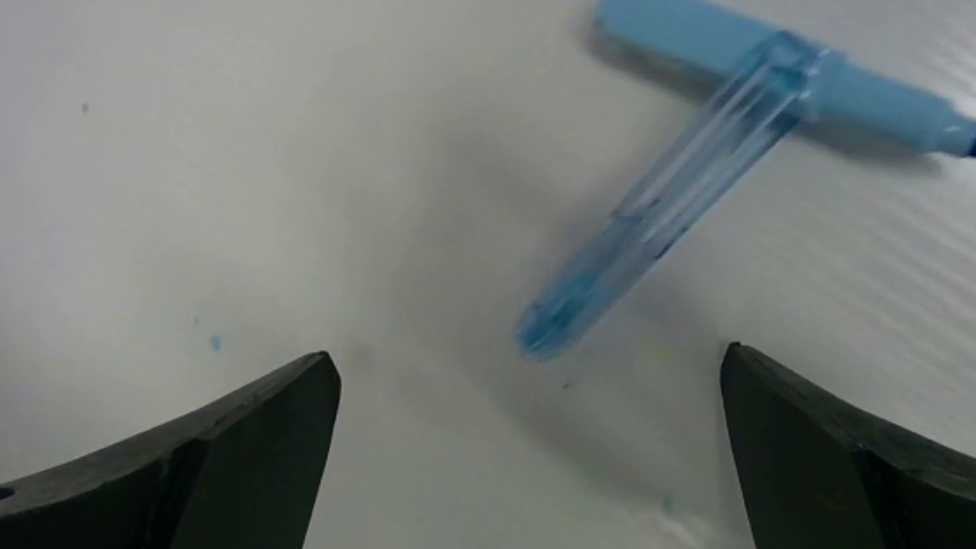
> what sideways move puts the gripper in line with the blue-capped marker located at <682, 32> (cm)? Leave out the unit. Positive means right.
3.1
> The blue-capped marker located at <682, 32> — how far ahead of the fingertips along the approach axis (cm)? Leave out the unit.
4.3
